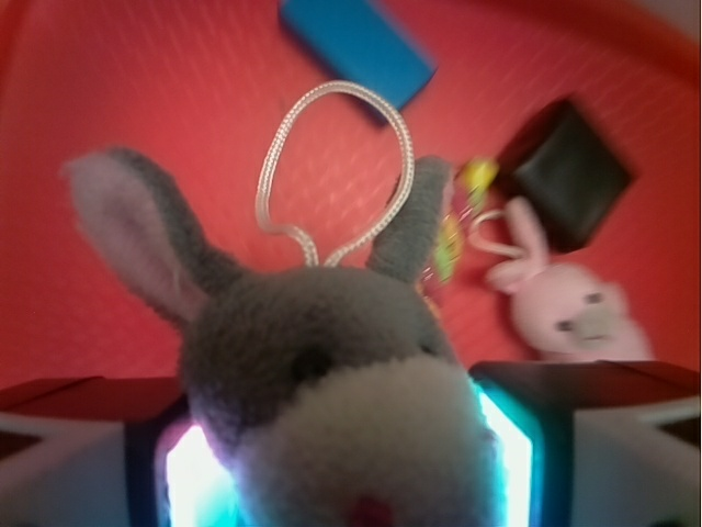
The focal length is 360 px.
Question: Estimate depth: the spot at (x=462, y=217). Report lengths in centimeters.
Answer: About 14.7 centimeters

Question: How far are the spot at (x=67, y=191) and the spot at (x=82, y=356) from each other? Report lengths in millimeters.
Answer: About 72 millimeters

